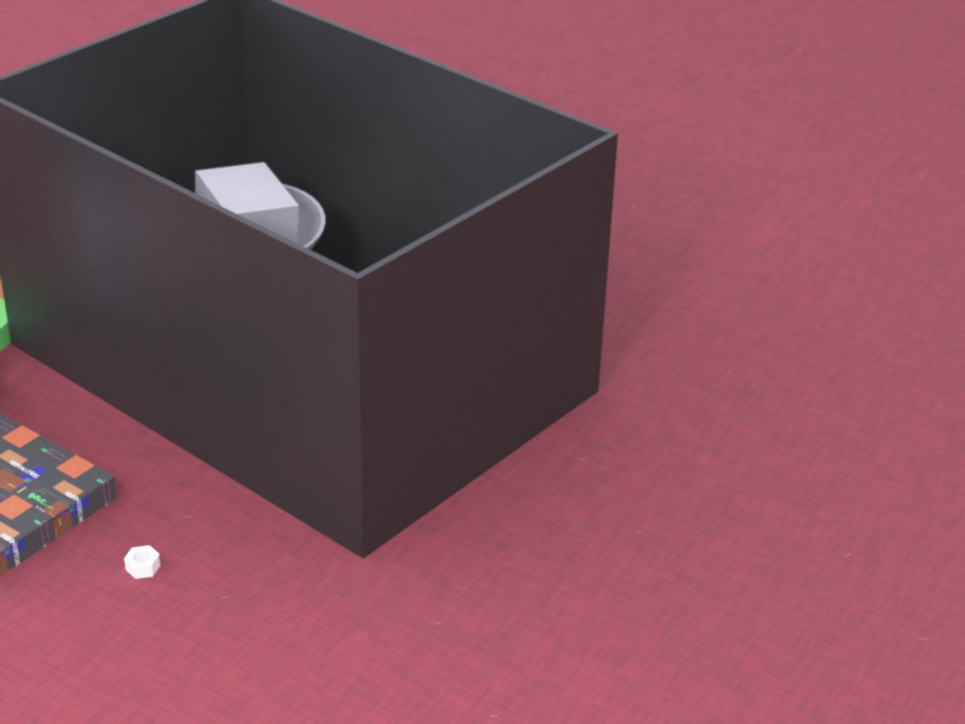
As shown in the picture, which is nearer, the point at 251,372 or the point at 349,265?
the point at 251,372

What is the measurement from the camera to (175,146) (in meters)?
1.41

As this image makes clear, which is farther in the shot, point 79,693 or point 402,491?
point 402,491

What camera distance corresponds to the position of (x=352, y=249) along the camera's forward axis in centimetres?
144.6

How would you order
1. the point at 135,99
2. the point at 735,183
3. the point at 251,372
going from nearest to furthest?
the point at 251,372
the point at 135,99
the point at 735,183

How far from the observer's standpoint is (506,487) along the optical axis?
1.23 meters

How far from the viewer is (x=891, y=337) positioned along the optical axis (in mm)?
1402

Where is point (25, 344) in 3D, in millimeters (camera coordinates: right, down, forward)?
(-353, -13, 1348)

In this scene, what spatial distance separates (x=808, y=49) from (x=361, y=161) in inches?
26.24

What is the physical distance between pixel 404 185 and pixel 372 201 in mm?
45

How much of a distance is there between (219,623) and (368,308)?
0.748 feet

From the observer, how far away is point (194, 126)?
1420 mm

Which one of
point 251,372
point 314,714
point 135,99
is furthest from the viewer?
point 135,99

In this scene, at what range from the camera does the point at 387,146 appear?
1362 mm

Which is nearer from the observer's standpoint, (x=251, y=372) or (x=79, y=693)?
(x=79, y=693)

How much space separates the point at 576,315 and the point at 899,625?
31.6 centimetres

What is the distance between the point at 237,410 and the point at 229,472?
0.06m

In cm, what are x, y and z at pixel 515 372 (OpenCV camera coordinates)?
(2.4, 0.8, 122.4)

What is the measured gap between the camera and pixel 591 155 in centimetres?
118.9

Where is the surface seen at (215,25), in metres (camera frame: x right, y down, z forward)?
(-0.214, -0.269, 1.394)

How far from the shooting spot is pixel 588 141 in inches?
48.05

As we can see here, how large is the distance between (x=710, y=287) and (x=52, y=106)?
21.69 inches

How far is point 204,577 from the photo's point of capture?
1.15m
